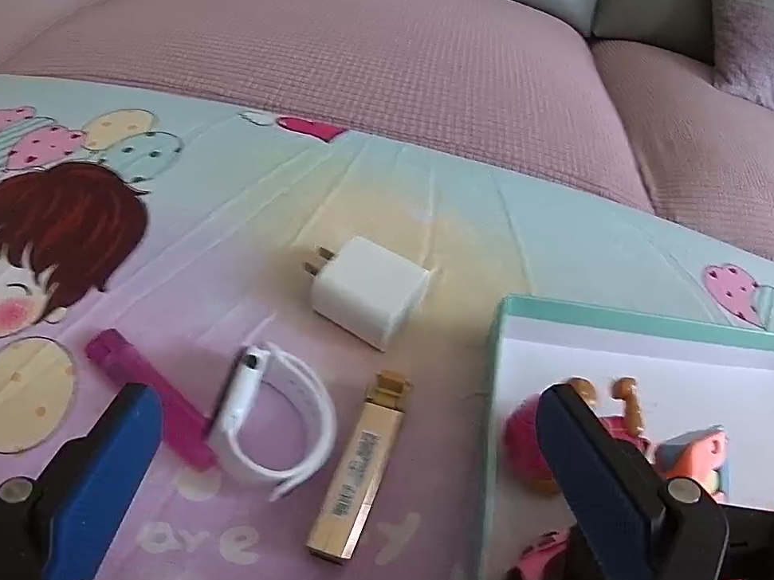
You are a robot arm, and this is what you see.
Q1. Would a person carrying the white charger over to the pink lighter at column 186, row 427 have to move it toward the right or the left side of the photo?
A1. Left.

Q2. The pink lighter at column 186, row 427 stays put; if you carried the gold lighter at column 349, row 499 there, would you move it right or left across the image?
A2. Left.

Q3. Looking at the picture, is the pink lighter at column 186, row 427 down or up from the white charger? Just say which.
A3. Down.

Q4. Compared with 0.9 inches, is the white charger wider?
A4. Yes.

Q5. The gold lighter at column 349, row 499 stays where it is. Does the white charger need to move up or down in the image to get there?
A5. Down.

